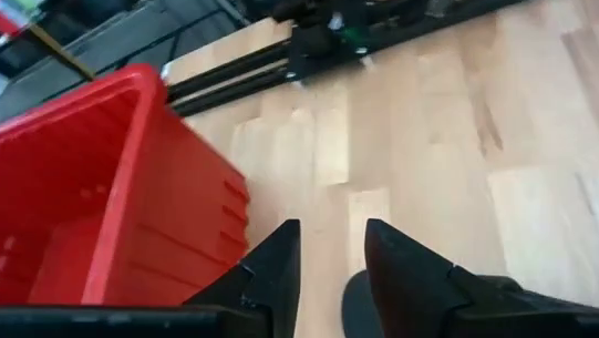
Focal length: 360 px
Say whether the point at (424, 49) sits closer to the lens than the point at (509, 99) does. nope
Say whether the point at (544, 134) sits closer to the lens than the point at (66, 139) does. yep
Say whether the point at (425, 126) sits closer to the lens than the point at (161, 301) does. nope
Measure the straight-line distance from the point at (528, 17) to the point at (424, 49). approx 115 mm
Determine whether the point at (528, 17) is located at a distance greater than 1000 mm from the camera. nope
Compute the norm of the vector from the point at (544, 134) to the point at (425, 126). Roughly 112 mm.
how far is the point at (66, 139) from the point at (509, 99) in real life My estimate is 495 mm.
